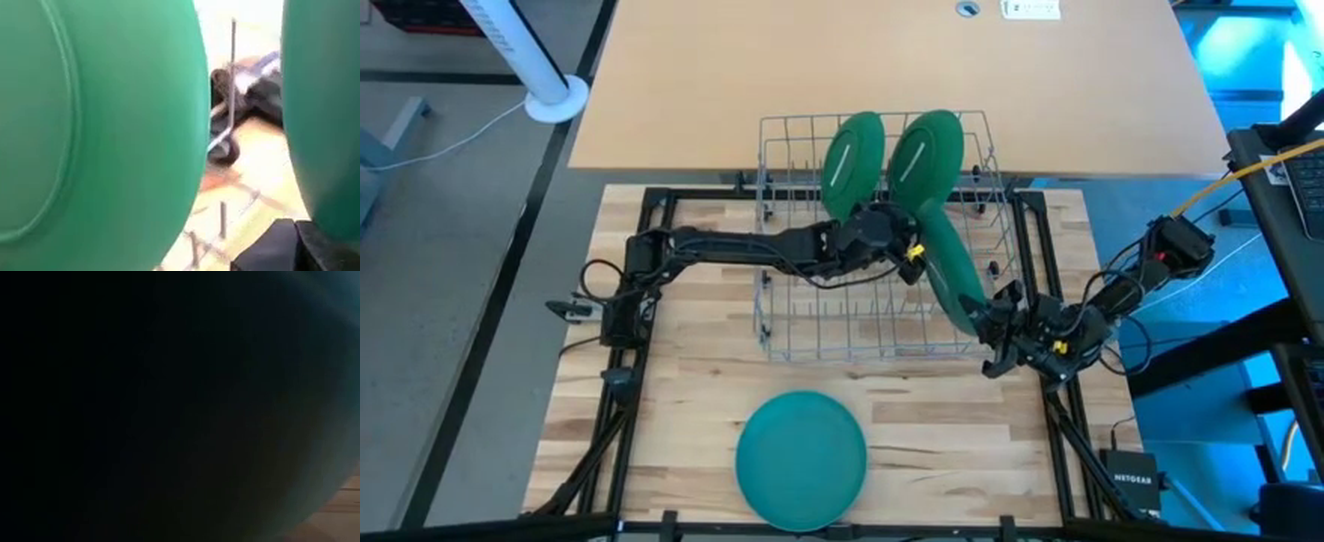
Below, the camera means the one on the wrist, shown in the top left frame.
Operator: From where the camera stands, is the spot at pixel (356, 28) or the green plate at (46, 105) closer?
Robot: The spot at pixel (356, 28)
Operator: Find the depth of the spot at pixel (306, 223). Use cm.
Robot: ~9.9 cm
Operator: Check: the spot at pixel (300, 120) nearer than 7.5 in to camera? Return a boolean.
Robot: True
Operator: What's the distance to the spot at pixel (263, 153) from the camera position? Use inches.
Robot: ~18.7 in
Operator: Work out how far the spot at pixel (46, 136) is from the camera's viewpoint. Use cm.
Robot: ~20.6 cm
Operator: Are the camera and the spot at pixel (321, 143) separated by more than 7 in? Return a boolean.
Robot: False
